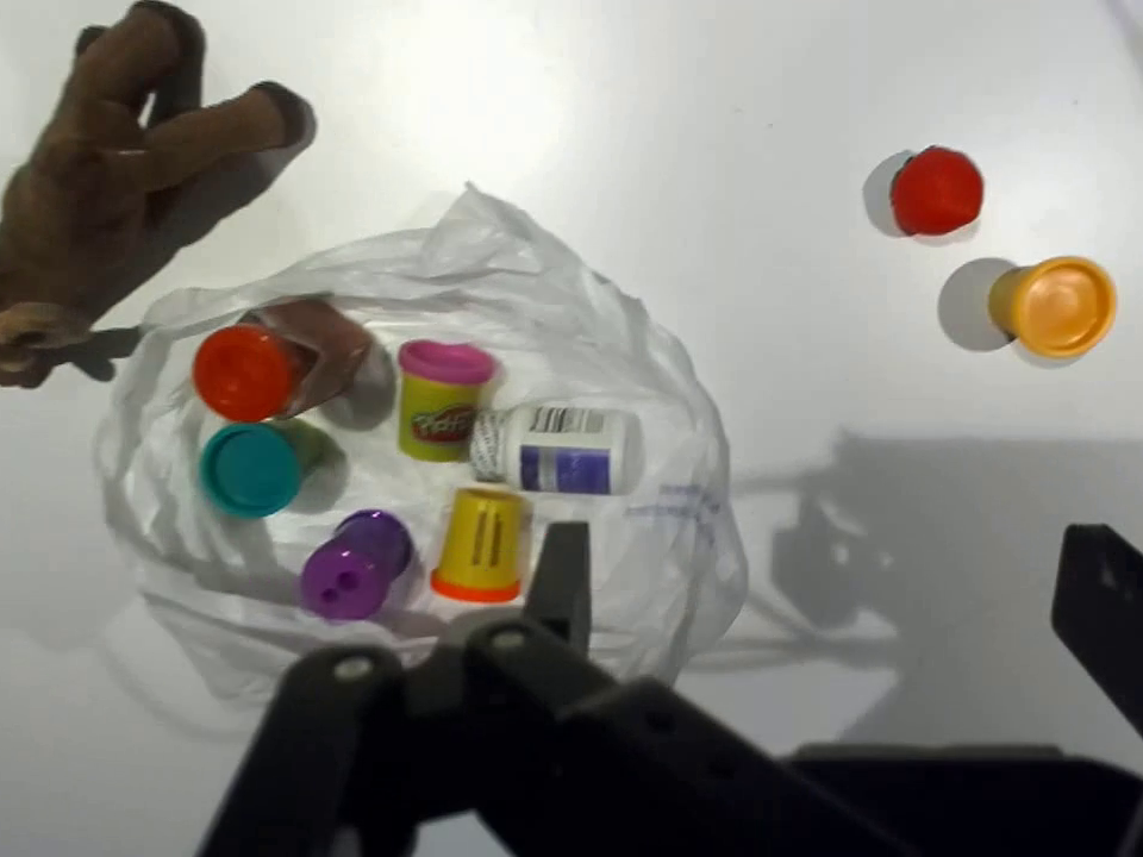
**Asked to hand over the left-hand one of the two as seen in the picture, which would you give, the white bottle near (570, 450) or the red-lidded jar?**
the red-lidded jar

**When the purple container near (360, 569) is dragged toward the photo's centre, which side of it leads, left or right?**
right

**Suppose I flip the picture like a mirror. Where does the white bottle near (570, 450) land relative to the red-lidded jar: right or left?**
left

